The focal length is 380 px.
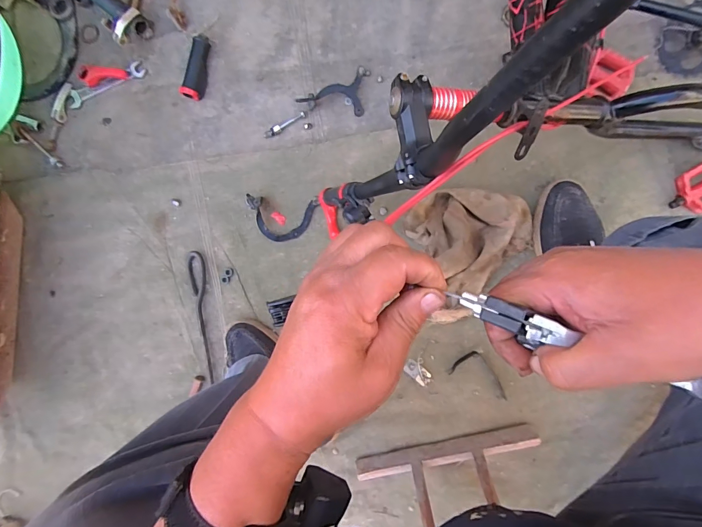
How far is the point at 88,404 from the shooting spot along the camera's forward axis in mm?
743

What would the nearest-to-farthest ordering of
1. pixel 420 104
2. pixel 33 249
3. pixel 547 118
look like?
pixel 420 104, pixel 547 118, pixel 33 249

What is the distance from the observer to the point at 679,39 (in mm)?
610

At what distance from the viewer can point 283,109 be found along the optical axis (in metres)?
0.665

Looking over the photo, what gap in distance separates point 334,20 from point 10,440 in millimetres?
1002

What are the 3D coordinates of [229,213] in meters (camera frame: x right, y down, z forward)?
(-0.220, -0.090, 0.687)

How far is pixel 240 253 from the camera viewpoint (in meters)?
0.692

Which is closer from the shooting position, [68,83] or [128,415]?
[68,83]

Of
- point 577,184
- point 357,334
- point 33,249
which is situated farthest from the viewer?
point 33,249

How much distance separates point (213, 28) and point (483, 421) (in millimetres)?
834

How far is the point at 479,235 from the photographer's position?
63.2 cm

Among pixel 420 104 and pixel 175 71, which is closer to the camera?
pixel 420 104

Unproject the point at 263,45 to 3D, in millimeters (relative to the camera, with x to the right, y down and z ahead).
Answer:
(-150, -373, 651)

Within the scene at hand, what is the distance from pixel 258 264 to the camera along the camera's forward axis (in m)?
0.690

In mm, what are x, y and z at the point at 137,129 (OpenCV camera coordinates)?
(-374, -235, 668)

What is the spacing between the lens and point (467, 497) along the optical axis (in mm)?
686

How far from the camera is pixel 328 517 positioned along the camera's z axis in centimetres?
24.9

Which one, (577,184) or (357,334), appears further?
(577,184)

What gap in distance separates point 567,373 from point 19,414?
3.182 ft

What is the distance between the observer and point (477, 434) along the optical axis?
2.236 ft

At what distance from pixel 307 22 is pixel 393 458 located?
771 millimetres

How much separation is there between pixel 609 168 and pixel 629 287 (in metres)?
0.562

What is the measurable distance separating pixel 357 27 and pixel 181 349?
0.655 metres
